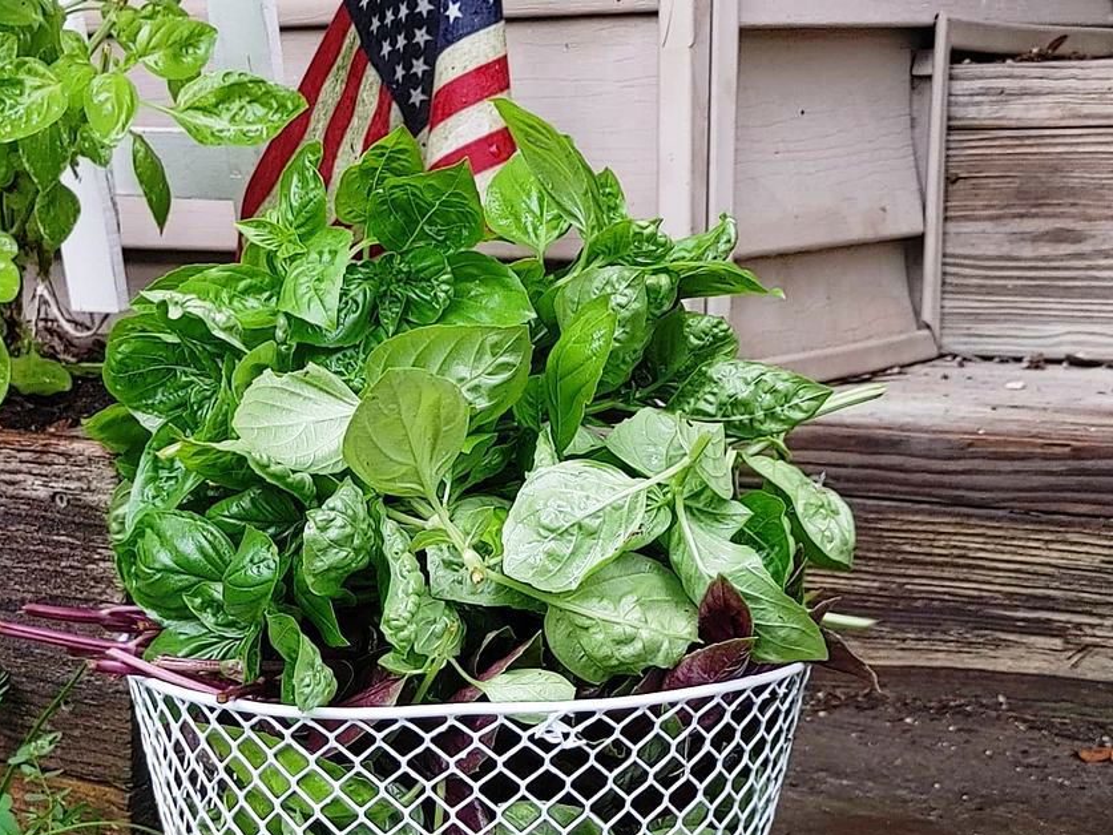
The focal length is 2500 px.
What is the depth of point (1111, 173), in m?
1.451
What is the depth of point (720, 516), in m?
0.935
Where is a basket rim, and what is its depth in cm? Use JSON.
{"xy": [468, 708], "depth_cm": 90.4}
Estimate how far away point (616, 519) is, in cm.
90.1
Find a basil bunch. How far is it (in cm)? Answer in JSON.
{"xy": [463, 442], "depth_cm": 91.0}
